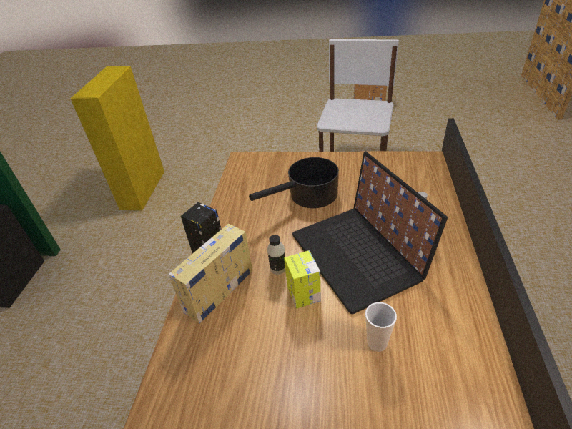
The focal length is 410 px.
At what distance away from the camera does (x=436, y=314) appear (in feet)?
3.363

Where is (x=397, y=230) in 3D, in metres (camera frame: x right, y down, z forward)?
(0.315, 0.045, 1.151)

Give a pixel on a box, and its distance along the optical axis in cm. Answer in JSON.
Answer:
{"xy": [211, 272], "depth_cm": 102.2}

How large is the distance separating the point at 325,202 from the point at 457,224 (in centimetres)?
41.8

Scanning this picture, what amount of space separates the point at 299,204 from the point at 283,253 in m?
0.304

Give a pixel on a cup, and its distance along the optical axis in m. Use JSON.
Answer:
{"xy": [380, 319], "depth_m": 0.958}

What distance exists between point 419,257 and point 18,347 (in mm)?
1972

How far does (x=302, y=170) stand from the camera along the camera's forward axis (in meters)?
1.459

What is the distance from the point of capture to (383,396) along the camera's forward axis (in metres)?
0.881

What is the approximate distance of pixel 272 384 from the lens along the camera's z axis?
0.919m

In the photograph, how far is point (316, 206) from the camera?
4.486ft

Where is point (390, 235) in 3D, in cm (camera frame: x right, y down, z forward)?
(30.4, 6.1, 118.7)

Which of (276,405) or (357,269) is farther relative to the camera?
(357,269)

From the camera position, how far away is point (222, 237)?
1067 mm

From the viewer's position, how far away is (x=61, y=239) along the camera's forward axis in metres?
2.585

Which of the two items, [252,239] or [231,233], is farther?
[252,239]

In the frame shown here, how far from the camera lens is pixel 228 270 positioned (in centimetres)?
107.8

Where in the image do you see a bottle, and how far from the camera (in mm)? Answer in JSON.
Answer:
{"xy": [276, 254], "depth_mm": 1112}

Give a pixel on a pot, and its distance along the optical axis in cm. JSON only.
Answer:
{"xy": [309, 176], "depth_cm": 148.6}

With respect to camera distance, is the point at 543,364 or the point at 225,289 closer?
the point at 543,364

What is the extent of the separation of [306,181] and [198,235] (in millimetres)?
530
